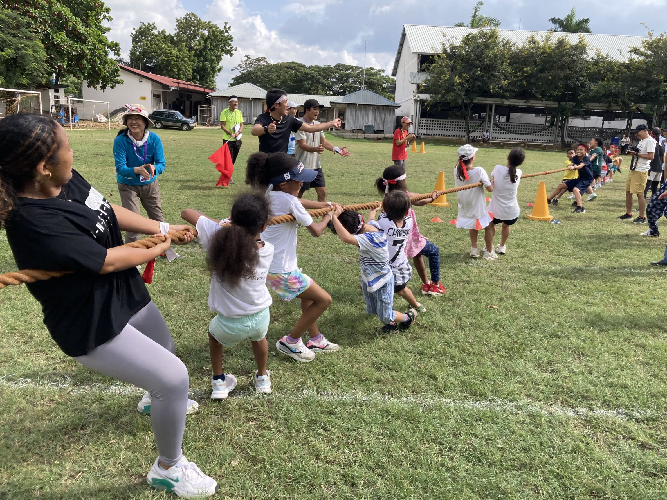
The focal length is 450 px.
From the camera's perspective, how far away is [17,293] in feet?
15.3

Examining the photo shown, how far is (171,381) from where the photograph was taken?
6.90 feet

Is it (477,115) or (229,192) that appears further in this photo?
(477,115)

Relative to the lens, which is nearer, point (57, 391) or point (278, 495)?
point (278, 495)

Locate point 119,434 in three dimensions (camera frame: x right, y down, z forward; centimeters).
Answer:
(-135, 117, 281)

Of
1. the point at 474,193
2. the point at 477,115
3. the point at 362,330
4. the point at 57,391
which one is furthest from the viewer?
the point at 477,115

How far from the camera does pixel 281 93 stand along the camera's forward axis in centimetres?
604

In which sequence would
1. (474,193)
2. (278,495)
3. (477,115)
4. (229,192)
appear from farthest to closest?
(477,115), (229,192), (474,193), (278,495)

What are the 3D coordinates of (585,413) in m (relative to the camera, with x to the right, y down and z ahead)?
(1.78, 1.16, 3.15)

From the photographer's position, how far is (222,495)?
2.39 meters

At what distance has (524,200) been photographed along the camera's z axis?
11.7m

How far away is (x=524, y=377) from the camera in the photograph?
11.8 feet

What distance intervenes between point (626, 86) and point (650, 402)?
120 feet

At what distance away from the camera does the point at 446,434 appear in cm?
289

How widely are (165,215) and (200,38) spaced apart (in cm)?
5934

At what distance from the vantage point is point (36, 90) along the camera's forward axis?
104ft

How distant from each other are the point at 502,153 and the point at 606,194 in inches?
541

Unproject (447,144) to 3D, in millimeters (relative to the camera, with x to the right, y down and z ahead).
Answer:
(8991, -8278, 34999)

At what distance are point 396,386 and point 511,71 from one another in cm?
3550

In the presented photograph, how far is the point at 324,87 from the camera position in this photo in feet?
213

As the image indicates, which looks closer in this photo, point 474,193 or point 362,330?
point 362,330

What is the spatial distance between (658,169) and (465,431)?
962 cm

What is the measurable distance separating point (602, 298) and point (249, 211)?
4.53m
